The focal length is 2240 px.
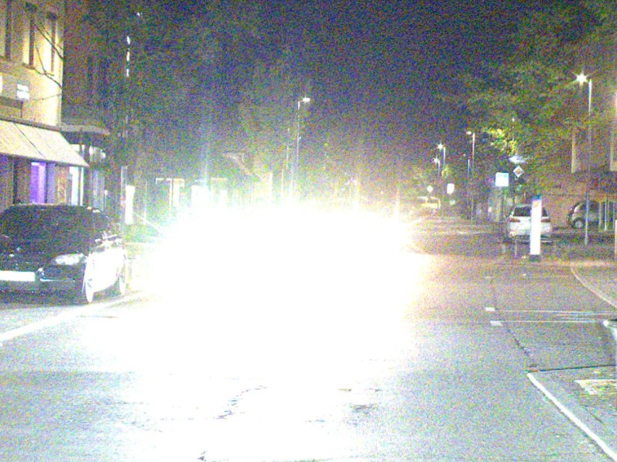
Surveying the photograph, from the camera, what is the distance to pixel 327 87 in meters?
64.1

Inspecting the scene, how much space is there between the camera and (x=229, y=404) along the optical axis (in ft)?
58.8

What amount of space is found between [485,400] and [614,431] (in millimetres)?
3005

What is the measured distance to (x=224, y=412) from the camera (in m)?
17.3

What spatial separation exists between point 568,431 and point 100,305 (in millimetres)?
17535

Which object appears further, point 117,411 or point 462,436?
point 117,411

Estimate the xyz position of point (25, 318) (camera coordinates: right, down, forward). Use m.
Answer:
(-3.69, 1.14, 29.46)

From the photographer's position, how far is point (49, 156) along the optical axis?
161 feet

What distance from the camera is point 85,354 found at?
77.0ft

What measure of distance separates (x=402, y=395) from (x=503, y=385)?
159 centimetres

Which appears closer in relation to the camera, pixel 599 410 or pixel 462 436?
pixel 462 436

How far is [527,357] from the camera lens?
2396 cm

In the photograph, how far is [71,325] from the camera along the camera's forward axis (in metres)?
28.1

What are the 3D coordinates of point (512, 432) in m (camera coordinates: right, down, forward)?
(1.46, 1.43, 15.98)

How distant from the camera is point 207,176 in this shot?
80.2 metres

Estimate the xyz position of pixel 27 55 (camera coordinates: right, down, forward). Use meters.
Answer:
(-6.25, -3.89, 50.14)

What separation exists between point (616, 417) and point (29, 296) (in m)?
17.1

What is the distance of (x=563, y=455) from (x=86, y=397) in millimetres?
5173

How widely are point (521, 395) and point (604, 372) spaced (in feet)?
8.44

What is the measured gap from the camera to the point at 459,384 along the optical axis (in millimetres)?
20216
